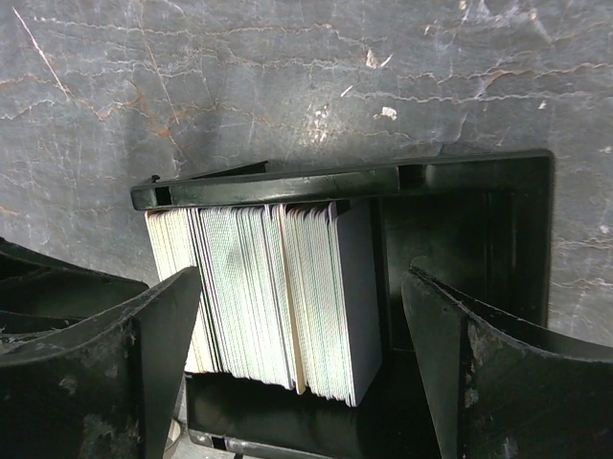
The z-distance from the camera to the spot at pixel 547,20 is six inches.
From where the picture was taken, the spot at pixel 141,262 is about ten inches away.
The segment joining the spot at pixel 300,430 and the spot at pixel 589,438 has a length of five inches.
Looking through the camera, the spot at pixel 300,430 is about six inches away.
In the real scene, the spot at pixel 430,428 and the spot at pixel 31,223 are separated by thirteen inches, point to point.
